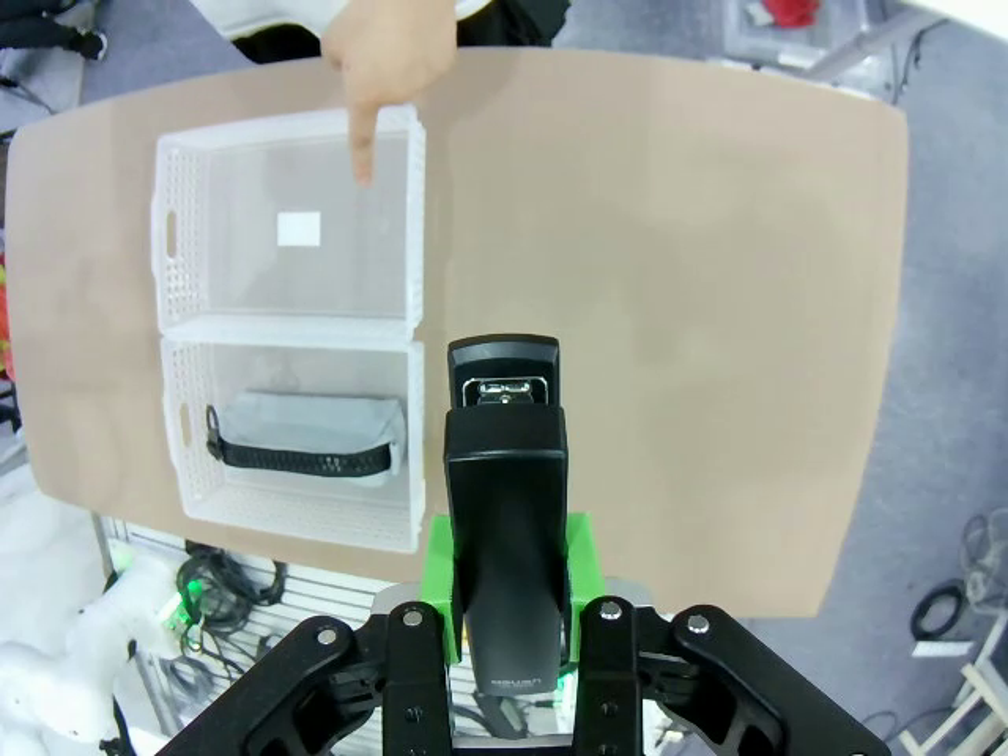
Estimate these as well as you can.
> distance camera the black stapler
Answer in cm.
11.5 centimetres
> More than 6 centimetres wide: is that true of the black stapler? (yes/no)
no
